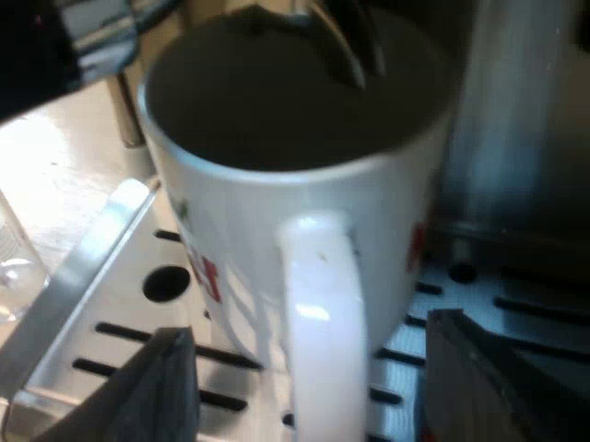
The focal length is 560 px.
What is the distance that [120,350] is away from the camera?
204mm

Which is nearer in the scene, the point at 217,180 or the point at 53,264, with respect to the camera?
the point at 217,180

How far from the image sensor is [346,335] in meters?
0.116

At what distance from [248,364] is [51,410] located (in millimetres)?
67

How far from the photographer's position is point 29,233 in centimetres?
32.2

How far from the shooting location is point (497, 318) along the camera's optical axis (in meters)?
0.206

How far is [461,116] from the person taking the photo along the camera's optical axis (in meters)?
0.191

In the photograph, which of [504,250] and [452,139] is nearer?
[452,139]

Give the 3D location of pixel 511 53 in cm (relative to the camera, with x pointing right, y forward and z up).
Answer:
(6.2, 16.9, 5.3)

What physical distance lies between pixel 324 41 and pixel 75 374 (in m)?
0.144

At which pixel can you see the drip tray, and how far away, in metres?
(101,275), 0.229 metres

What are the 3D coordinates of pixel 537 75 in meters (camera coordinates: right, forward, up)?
(0.071, 0.172, 0.047)

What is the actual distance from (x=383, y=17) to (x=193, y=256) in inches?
3.32

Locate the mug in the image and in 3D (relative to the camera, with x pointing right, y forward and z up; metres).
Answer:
(276, 212), at (-0.006, 0.130, 0.004)

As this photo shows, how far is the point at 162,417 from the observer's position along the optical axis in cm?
9.5

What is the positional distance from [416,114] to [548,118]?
0.229 feet

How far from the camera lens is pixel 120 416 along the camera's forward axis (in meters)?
0.079

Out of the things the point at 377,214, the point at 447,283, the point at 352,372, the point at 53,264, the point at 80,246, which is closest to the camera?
the point at 352,372

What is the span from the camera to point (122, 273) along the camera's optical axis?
0.750 feet
